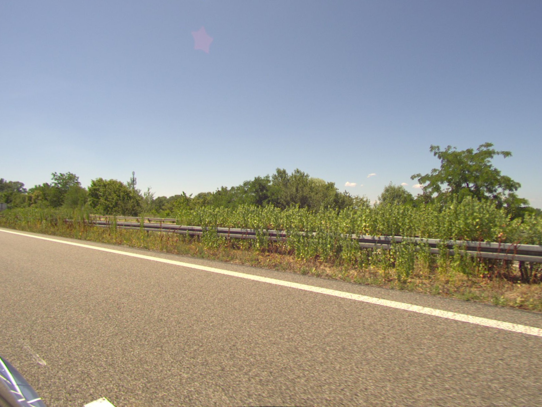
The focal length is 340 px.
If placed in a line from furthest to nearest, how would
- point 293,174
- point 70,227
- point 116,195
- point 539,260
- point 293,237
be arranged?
1. point 116,195
2. point 293,174
3. point 70,227
4. point 293,237
5. point 539,260

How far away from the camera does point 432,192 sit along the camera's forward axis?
27400 millimetres

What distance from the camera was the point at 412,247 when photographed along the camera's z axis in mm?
6937

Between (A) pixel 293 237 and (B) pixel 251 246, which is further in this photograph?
(B) pixel 251 246

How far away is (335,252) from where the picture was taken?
8.18 m

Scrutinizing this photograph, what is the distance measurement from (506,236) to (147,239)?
1232cm

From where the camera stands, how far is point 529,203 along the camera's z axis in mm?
28074

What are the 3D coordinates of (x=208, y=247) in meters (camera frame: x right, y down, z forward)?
(-2.09, 1.43, 11.42)

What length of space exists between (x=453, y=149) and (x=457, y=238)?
1016 inches

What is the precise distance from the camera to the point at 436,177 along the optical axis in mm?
28062

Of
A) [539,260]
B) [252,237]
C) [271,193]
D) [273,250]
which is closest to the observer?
[539,260]

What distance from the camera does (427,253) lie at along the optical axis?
675 cm

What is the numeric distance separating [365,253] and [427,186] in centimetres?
2506

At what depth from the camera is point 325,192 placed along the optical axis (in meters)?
43.8

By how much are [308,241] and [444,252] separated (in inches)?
119

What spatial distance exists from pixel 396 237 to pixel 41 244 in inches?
563

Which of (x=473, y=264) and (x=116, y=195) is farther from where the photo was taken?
(x=116, y=195)

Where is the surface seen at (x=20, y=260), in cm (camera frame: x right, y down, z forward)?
(-720, 160, 981)

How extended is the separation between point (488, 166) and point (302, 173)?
23515mm

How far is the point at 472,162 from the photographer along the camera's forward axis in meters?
27.6

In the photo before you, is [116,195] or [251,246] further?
[116,195]

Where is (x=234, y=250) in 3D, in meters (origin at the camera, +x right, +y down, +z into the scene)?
(-1.19, 1.50, 11.10)

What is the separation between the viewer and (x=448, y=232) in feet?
22.3
